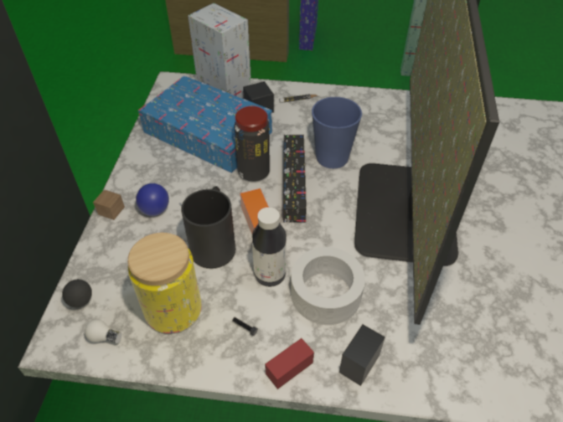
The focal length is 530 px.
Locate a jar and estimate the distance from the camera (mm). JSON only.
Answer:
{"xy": [165, 282], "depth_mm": 686}

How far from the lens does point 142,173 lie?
100.1cm

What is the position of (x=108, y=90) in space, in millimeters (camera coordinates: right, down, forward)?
(-797, -553, 2452)

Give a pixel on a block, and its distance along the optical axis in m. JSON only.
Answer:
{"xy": [361, 354], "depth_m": 0.698}

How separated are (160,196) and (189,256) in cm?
21.1

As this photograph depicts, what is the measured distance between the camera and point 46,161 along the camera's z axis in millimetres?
1389

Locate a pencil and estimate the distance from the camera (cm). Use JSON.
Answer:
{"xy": [296, 98], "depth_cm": 114.2}

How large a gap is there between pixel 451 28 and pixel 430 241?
268mm

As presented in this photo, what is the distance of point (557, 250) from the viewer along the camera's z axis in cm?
88.2

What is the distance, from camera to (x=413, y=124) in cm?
92.0

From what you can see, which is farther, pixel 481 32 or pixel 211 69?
pixel 211 69

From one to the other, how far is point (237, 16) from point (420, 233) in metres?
0.588

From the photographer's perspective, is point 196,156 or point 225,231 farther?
point 196,156

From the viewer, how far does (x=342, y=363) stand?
0.717 meters

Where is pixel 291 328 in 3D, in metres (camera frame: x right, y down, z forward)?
(0.014, 0.174, 0.786)

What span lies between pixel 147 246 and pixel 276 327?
22.5 centimetres

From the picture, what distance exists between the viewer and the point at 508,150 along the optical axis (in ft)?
3.430

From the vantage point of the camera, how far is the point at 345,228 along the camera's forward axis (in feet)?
2.998

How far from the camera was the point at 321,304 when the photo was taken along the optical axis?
2.488 feet
